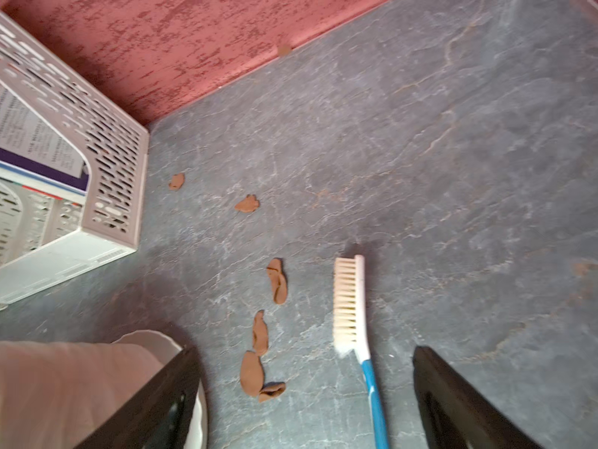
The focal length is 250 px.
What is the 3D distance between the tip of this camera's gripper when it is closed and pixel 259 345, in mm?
219

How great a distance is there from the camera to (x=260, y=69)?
485 millimetres

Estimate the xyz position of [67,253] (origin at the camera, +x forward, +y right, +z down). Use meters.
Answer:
(0.397, -0.362, 0.042)

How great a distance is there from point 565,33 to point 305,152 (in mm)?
340

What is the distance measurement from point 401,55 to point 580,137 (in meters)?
0.238

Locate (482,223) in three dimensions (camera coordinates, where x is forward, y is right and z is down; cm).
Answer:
(25.6, 18.9, -0.1)

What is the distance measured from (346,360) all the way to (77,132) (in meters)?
0.490

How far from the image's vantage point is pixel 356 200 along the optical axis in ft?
1.040

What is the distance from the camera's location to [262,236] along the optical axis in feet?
1.142

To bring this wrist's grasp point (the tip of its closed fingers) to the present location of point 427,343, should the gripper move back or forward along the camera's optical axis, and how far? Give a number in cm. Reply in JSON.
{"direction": "forward", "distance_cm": 14.2}

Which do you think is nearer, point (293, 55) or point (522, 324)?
point (522, 324)

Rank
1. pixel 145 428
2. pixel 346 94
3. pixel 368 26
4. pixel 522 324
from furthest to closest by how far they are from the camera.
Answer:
pixel 368 26, pixel 346 94, pixel 522 324, pixel 145 428

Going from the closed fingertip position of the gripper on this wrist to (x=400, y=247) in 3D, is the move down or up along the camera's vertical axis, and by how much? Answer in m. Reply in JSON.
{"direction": "up", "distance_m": 0.026}

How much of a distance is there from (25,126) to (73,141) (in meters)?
0.053

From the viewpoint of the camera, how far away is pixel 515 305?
0.224m

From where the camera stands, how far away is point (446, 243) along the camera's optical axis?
26.2 centimetres

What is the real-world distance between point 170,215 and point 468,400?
17.73 inches

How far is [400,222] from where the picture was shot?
287 millimetres

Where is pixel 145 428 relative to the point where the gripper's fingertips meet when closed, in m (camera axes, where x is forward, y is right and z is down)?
(-0.027, -0.043, 0.002)

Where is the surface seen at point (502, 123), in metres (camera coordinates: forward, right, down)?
(0.285, 0.235, -0.109)

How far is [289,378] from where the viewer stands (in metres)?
0.270

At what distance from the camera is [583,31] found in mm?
289

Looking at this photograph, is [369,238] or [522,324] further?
[369,238]

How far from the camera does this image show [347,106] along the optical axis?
0.378m

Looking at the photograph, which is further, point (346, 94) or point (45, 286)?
point (45, 286)

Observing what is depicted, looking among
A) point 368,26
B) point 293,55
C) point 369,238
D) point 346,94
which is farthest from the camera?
point 293,55

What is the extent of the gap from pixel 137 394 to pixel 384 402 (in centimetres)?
23.0
